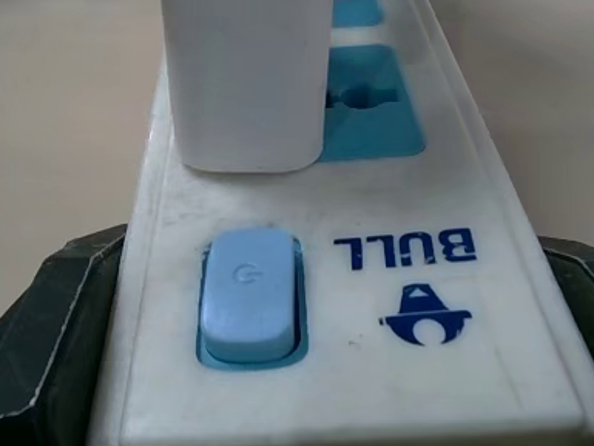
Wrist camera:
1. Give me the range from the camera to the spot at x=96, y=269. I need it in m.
It's roughly 0.078 meters from the lens.
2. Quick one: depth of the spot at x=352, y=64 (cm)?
It's roughly 11.1 centimeters from the lens.
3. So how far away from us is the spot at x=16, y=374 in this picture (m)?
Around 0.061 meters.
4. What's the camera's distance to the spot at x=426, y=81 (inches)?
About 4.2 inches from the camera.
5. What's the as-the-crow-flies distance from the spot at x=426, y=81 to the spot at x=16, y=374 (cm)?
7.9 centimeters or so.
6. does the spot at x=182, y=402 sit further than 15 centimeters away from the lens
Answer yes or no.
No
